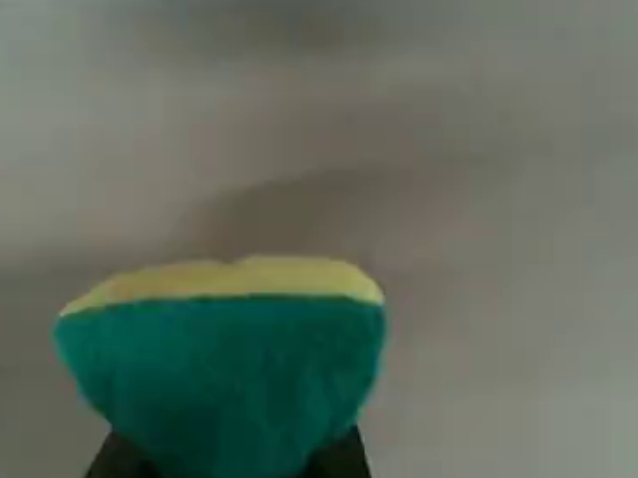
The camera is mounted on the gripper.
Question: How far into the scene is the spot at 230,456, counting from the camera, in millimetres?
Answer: Roughly 123 millimetres.

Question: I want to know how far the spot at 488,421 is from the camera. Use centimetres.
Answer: Roughly 27.6 centimetres.

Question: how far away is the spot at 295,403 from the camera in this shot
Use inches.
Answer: Roughly 4.9 inches.

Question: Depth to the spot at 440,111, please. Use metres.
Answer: Roughly 0.222 metres.

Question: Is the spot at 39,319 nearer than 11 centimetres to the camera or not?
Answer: No.

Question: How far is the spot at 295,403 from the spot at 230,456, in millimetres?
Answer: Roughly 15 millimetres.

